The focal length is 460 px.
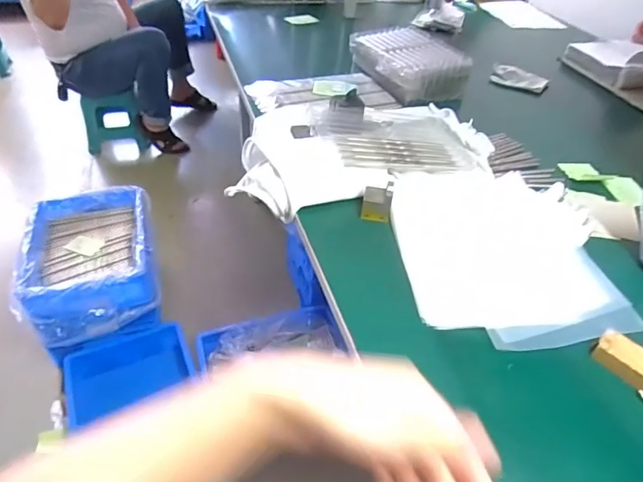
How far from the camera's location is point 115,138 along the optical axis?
6.769ft

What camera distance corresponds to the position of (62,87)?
1.816m

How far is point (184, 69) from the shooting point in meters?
2.081

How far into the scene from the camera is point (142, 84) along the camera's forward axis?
175.4 cm

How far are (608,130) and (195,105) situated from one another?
1756 mm

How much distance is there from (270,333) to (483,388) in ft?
2.809

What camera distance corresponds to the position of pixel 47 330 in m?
1.166

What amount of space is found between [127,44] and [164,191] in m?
0.699

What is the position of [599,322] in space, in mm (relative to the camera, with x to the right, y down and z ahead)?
(335, 98, 558)

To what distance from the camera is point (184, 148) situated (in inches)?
81.50

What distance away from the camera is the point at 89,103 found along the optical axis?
6.329 ft

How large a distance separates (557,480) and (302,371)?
316 millimetres

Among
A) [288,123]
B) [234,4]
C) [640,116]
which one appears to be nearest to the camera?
[288,123]

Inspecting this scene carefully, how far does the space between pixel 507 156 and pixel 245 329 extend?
31.86 inches

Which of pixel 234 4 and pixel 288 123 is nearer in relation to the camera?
pixel 288 123

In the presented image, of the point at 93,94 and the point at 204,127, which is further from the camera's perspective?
the point at 204,127

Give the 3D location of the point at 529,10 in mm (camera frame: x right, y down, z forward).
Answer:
(798, -883, 1770)

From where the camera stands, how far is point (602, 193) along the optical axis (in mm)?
794

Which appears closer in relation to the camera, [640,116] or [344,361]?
[344,361]

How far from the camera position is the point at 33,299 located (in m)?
1.109

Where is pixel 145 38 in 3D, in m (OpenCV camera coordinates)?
(-0.620, -0.715, 1.632)

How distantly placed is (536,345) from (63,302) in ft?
3.546

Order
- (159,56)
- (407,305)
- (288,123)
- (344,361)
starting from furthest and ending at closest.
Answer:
1. (159,56)
2. (288,123)
3. (407,305)
4. (344,361)
